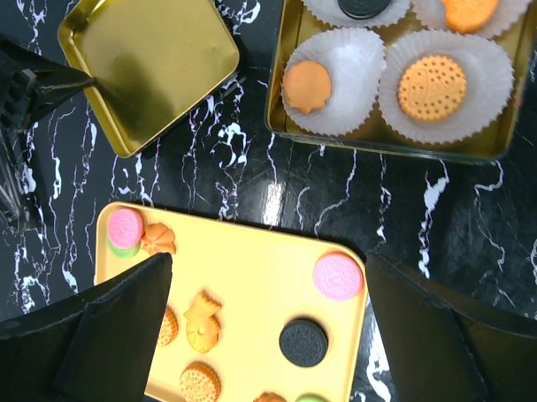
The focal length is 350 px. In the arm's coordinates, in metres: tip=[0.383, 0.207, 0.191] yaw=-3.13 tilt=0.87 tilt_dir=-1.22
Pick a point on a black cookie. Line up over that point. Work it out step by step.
Black cookie: pixel (304, 344)
Going straight down, the gripper lands at: (341, 224)
Offset right in the picture ≈ -0.031 m
Offset up in the picture ≈ -0.112 m
Picture right, in the arm's axes = (cos(yaw), sin(yaw)) = (cos(-3.13), sin(-3.13)) = (-1.000, -0.012)
Picture up, in the arm's axes = (-sin(yaw), cos(yaw)) = (0.012, -1.000)
Move = offset right · picture right + offset up · picture up = -0.031 · (-1.000, -0.012) + (-0.112) · (0.012, -1.000) = (0.030, 0.112) m
Target = tip + move = (0.383, 0.207) + (0.030, 0.112) = (0.413, 0.319) m
Distance to move = √(0.030² + 0.112²) = 0.116 m
Lined up before the move (within 0.02 m)? 0.116 ≥ 0.02, so no
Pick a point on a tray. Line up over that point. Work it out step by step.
Tray: pixel (157, 56)
Going straight down, the gripper lands at: (341, 224)
Offset right in the picture ≈ -0.189 m
Offset up in the picture ≈ 0.173 m
Picture right, in the arm's axes = (cos(yaw), sin(yaw)) = (cos(-3.13), sin(-3.13)) = (-1.000, -0.012)
Picture up, in the arm's axes = (-sin(yaw), cos(yaw)) = (0.012, -1.000)
Move = offset right · picture right + offset up · picture up = -0.189 · (-1.000, -0.012) + 0.173 · (0.012, -1.000) = (0.191, -0.171) m
Target = tip + move = (0.383, 0.207) + (0.191, -0.171) = (0.574, 0.036) m
Distance to move = √(0.191² + (-0.171)²) = 0.256 m
Lined up before the move (within 0.02 m)? 0.256 ≥ 0.02, so no
